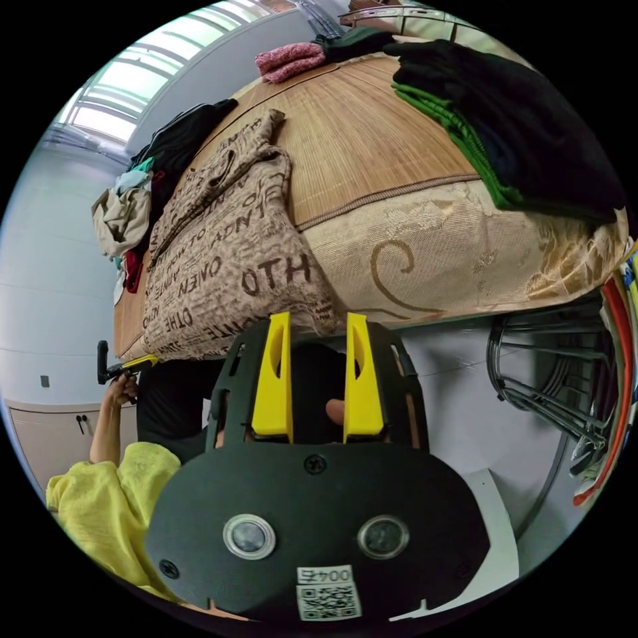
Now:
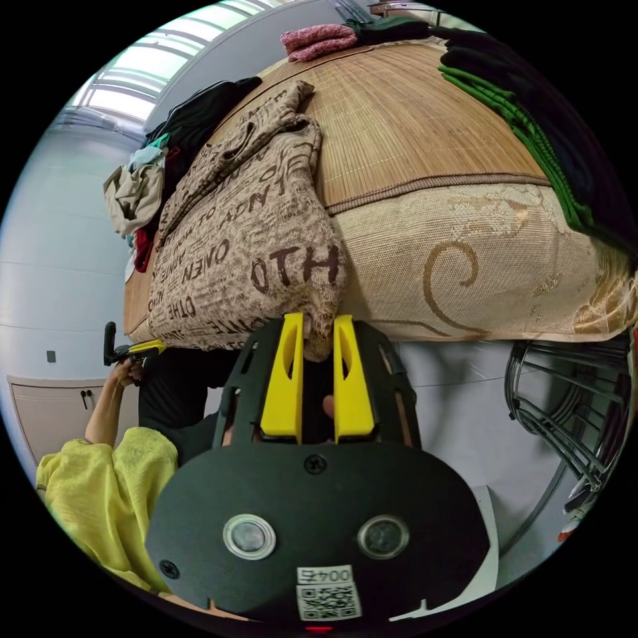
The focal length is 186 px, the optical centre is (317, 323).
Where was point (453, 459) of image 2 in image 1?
[448, 445]
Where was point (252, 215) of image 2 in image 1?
[239, 235]
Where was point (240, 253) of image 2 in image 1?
[232, 266]
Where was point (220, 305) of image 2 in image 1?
[215, 311]
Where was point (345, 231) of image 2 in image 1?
[310, 242]
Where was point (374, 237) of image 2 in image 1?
[330, 245]
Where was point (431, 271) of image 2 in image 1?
[376, 264]
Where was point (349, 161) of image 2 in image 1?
[312, 187]
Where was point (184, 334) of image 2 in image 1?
[181, 345]
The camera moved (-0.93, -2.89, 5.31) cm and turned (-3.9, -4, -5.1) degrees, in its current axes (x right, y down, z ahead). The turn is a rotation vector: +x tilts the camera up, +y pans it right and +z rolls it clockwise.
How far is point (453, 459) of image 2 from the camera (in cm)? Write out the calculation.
In image 1: (448, 445)
Lens distortion: too large to triangulate
Estimated depth ≈ 48.9 cm
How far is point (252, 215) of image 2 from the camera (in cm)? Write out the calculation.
In image 1: (239, 235)
Lens distortion: too large to triangulate
Estimated depth ≈ 20.8 cm
